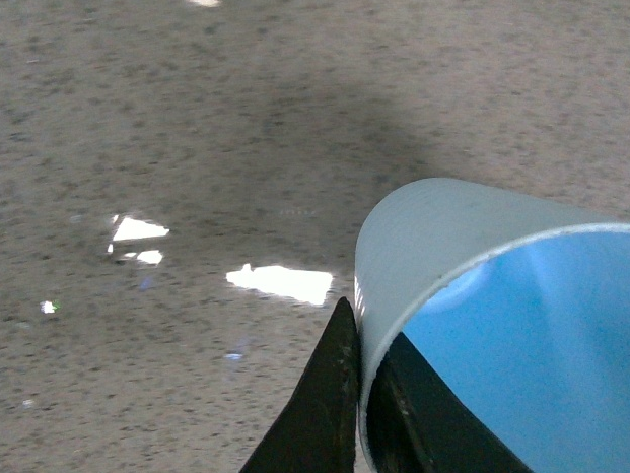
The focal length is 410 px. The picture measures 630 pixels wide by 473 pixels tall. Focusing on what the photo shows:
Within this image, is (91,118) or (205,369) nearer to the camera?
(91,118)

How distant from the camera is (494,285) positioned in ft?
0.52

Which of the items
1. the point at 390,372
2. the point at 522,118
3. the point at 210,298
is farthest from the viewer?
the point at 522,118

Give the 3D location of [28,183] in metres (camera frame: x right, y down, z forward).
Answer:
(-0.101, -0.019, 0.141)

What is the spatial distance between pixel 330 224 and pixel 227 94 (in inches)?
2.57

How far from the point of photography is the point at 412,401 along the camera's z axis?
6.6 cm

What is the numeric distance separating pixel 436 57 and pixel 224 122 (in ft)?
0.30

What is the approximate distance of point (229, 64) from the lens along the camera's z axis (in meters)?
0.15

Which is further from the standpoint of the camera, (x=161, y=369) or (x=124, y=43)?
(x=161, y=369)

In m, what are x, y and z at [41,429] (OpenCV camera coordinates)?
(-0.108, 0.077, 0.158)

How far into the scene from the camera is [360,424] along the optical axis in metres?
0.08

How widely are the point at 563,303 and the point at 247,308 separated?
116mm

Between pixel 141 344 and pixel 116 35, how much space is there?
0.379 ft

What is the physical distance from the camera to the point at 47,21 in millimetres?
134

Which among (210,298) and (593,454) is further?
(210,298)

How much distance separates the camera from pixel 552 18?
181 millimetres

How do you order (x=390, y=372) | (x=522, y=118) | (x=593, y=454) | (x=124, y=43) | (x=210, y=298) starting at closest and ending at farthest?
(x=390, y=372) → (x=593, y=454) → (x=124, y=43) → (x=210, y=298) → (x=522, y=118)

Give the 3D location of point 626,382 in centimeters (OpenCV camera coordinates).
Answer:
(8.3, 3.9, 10.6)

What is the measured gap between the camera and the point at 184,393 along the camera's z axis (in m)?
0.17

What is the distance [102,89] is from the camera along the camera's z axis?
142 millimetres

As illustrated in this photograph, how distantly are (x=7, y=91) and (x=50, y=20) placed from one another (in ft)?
0.09

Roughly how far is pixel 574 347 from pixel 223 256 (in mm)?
126

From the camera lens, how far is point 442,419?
6.3 centimetres
